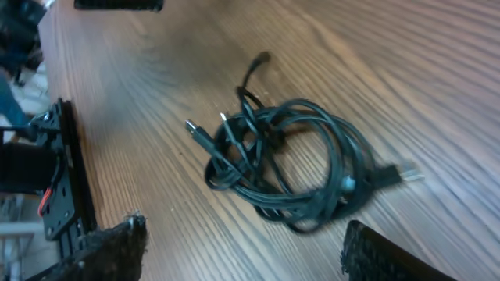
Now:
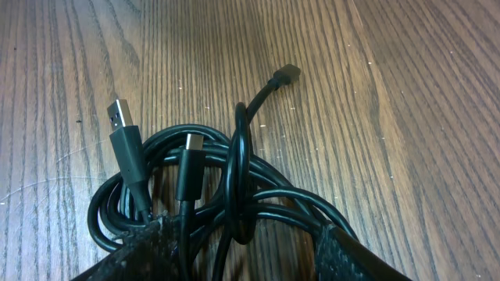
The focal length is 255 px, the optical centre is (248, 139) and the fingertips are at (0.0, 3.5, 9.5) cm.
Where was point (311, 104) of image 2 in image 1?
[284, 63]
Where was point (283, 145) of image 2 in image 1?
[282, 96]
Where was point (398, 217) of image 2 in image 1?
[366, 86]
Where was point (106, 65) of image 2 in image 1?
[177, 121]
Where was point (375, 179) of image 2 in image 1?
[342, 76]
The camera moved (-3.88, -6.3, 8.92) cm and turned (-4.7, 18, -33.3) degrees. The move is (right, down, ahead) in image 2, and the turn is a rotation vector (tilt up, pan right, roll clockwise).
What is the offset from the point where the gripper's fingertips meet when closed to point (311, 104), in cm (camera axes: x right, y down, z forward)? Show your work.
In image 1: (284, 63)
Lens distortion: small
With the camera's turn undone = (284, 63) rotated by (4.7, -18, 33.3) degrees = (250, 52)
Shift in x = 250 - 311 = -61 px
Pixels from centre = 250 - 248 = 2 px
Depth = (focal length × move right - pixels from centre × move ahead) / shift = (255 × (-3.88) - 2 × 8.92) / (-61) = (-989.4 - 17.84) / (-61) = -1007.24 / (-61) = 16.5 cm
Right of the camera = (x - centre x) × depth / focal length = (311 - 248) × 16.5 / 255 = 4.1 cm
Down from the camera = (y - centre y) × depth / focal length = (104 - 139) × 16.5 / 255 = -2.3 cm
Offset = (right, down, depth) - fingertips = (4.1, -2.3, 16.5) - (0.0, 3.5, 9.5) = (4.1, -5.8, 7.0) cm
Between the fingers? no
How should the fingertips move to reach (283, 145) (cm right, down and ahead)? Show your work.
In image 1: (282, 96)
Lens distortion: small
With the camera's turn undone = (282, 96) rotated by (4.7, -18, 33.3) degrees = (230, 79)
Shift in y = 79 - 145 = -66 px
Pixels from centre = 79 - 139 = -60 px
Depth = (focal length × move down - pixels from centre × move ahead) / shift = (255 × (-6.3) - (-60) × 8.92) / (-66) = (-1606.5 - (-535.2)) / (-66) = -1071.3 / (-66) = 16.2 cm
Right of the camera = (x - centre x) × depth / focal length = (283 - 248) × 16.2 / 255 = 2.2 cm
Down from the camera = (y - centre y) × depth / focal length = (145 - 139) × 16.2 / 255 = 0.4 cm
Offset = (right, down, depth) - fingertips = (2.2, 0.4, 16.2) - (0.0, 3.5, 9.5) = (2.2, -3.1, 6.7) cm
Between the fingers? no
